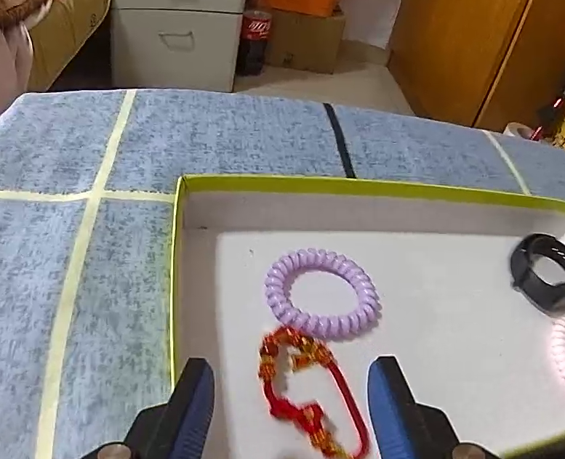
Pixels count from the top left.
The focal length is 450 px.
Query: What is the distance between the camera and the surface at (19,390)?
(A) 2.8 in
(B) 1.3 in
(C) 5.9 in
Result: C
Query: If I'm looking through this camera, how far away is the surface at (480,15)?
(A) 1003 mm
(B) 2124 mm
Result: A
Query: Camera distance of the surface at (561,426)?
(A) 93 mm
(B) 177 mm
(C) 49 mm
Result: B
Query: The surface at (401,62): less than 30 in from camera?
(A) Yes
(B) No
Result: B
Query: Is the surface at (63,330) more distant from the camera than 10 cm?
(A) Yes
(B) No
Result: A
